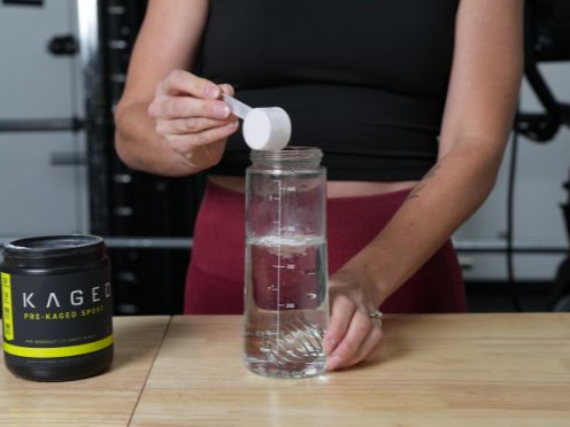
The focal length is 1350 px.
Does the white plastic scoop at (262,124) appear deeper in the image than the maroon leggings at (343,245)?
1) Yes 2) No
2
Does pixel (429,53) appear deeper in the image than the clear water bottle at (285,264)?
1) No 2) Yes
2
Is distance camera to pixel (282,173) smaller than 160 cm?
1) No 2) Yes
2
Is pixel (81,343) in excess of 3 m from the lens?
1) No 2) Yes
1
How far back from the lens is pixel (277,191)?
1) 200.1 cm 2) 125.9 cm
2
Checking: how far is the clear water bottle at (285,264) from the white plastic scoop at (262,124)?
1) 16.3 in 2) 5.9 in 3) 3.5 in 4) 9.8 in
2
